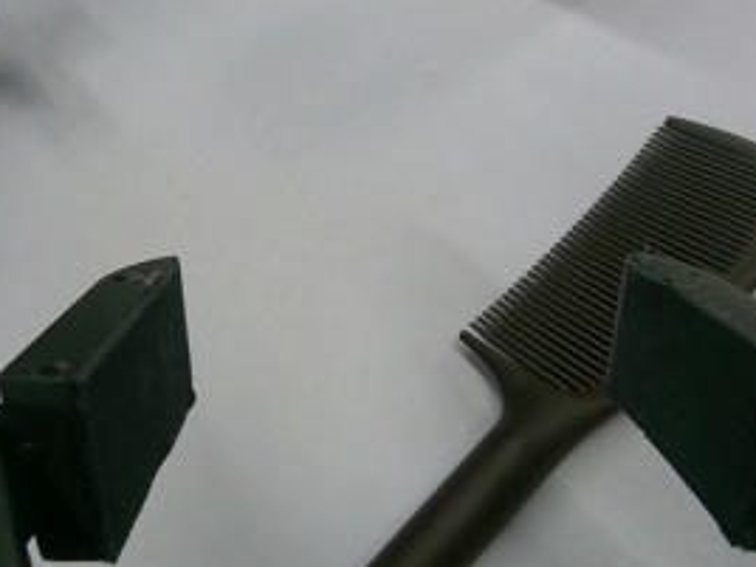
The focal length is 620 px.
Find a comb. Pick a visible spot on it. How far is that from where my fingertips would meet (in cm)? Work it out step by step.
Where the fingertips would meet: at (405, 342), depth ~ 11.2 cm
Comb: at (551, 393), depth ~ 16.3 cm
Ahead = object depth - fingertip depth = 16.3 - 11.2 = 5.1 cm
Right of the fingertips ~ 4.3 cm
Down from the fingertips ~ 1.7 cm
Straight-line distance = sqrt(ahead**2 + right**2 + down**2) = sqrt(5.1**2 + 4.3**2 + 1.7**2) = 6.9 cm
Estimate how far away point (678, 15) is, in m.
0.220
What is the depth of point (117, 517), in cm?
7.7
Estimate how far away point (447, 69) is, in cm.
23.9
